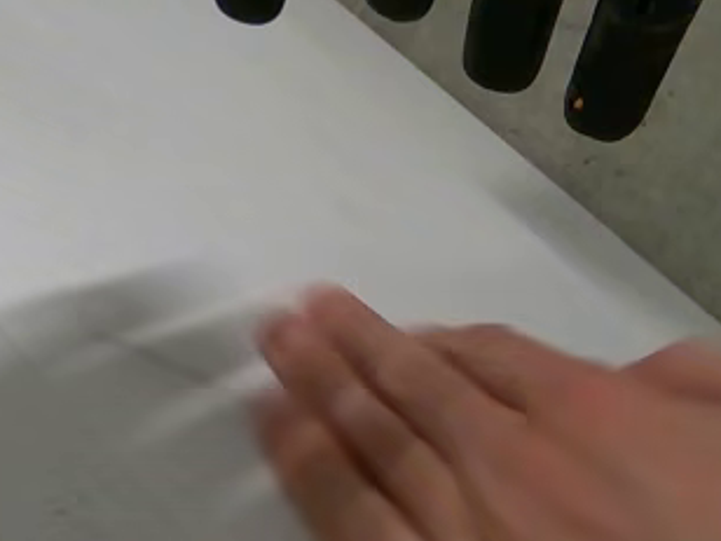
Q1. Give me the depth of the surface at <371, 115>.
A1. 20 inches

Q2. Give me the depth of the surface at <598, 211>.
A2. 27 inches

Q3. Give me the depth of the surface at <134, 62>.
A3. 14 inches

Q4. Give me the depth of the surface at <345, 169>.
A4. 16 inches

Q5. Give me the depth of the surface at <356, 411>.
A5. 8 inches

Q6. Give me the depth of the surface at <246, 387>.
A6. 9 inches

